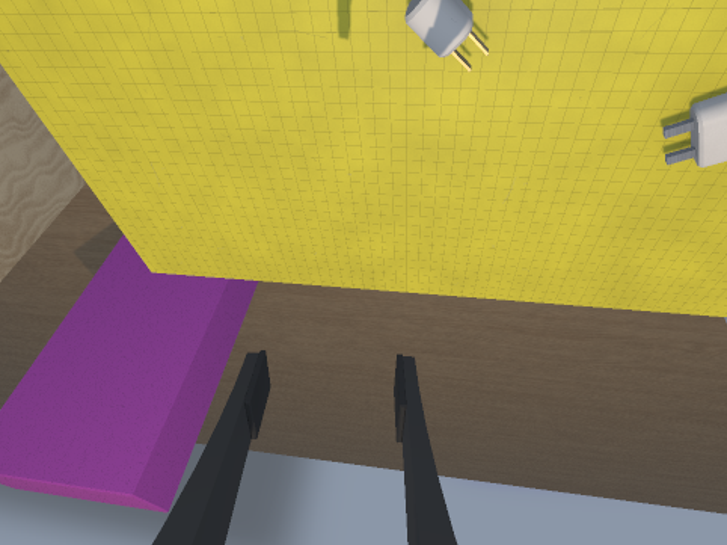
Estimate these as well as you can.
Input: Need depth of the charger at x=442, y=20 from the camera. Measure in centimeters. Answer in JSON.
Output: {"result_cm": 22.0}
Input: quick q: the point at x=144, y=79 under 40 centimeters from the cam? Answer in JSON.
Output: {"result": true}
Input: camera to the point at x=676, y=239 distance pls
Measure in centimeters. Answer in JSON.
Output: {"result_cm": 34.1}
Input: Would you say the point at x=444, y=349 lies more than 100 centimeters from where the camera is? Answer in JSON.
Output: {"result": true}
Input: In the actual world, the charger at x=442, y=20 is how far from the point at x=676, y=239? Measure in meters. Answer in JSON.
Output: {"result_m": 0.265}
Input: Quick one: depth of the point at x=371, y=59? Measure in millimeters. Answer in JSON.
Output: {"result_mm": 269}
